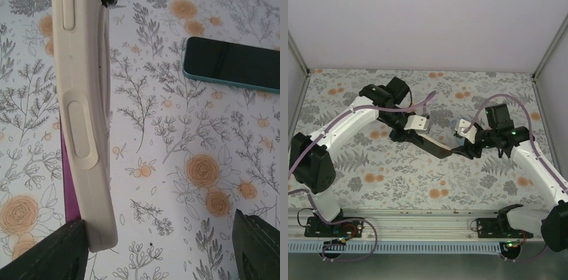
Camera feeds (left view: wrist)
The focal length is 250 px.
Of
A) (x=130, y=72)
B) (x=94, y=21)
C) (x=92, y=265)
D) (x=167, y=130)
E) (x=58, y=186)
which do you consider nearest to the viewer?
(x=94, y=21)

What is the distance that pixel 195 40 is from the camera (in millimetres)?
353

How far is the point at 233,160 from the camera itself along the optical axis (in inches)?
11.48

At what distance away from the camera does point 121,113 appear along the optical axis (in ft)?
1.033

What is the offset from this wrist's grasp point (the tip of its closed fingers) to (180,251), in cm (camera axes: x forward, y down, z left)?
(15.9, 8.0, -3.2)

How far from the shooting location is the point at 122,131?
1.003 feet

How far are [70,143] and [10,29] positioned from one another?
35.7cm

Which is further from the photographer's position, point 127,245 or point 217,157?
point 217,157

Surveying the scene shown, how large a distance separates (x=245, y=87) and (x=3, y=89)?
12.31 inches

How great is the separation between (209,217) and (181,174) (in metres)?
0.056

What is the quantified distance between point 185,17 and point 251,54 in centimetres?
11.7

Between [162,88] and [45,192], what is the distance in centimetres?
18.8

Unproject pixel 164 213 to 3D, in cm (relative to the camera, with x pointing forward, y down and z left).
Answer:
(26.9, 8.0, -2.7)

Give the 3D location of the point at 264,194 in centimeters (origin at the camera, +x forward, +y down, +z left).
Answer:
(27.5, 6.3, -14.3)

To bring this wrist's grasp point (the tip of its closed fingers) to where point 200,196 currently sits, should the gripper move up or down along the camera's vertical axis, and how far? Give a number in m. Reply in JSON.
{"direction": "down", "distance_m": 0.028}

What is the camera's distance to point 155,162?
290 millimetres

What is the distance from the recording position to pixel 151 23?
37.4 centimetres

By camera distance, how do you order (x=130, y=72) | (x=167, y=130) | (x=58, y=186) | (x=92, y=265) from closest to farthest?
(x=92, y=265)
(x=58, y=186)
(x=167, y=130)
(x=130, y=72)

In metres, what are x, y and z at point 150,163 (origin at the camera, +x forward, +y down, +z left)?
(0.290, 0.027, -0.013)

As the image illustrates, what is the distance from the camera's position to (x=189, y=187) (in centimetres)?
27.9

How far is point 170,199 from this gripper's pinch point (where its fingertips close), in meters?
0.184

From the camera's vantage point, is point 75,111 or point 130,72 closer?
point 75,111

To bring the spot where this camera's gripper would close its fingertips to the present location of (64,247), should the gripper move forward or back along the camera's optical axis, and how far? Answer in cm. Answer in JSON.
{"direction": "back", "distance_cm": 1.7}

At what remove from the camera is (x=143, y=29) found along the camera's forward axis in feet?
1.210

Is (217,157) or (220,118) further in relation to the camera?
(220,118)

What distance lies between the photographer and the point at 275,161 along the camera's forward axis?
29.0 cm

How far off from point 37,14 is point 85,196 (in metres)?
0.374
